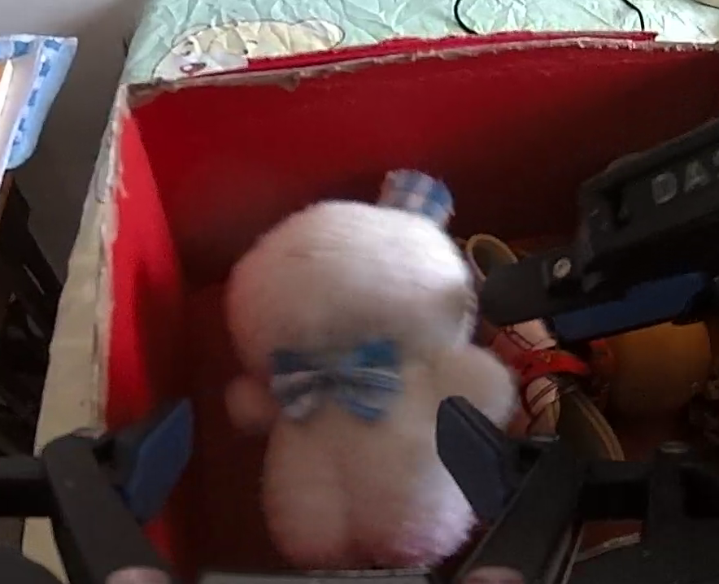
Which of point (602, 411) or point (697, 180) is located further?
point (602, 411)

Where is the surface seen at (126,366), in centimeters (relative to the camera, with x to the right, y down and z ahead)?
(-6.4, 2.1, 15.8)

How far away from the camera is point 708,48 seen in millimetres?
240

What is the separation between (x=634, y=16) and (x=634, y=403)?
429mm

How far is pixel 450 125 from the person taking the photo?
25.1 cm

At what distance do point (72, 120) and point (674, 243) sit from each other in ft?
2.30

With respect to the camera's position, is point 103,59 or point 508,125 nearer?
point 508,125

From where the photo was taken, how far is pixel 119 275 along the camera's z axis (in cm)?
16.5

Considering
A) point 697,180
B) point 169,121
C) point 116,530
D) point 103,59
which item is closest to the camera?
point 116,530

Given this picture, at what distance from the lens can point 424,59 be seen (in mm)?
223

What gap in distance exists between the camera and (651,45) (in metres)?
0.24

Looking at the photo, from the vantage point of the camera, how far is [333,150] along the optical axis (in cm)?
25.0

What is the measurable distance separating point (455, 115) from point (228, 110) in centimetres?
9.5

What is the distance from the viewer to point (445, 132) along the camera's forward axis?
0.25 m

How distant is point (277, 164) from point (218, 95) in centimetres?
4.3

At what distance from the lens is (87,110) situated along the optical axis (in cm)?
64.7

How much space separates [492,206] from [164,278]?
16.0 centimetres

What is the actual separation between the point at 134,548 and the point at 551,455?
6.7 centimetres

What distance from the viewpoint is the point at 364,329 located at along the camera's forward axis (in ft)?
0.56

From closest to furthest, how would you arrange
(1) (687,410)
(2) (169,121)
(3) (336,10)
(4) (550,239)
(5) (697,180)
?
1. (5) (697,180)
2. (2) (169,121)
3. (1) (687,410)
4. (4) (550,239)
5. (3) (336,10)

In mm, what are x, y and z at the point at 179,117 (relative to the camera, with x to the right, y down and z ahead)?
(-69, -67, 219)

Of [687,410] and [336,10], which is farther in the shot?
[336,10]

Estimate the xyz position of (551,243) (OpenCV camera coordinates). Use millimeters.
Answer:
(104, -25, 316)
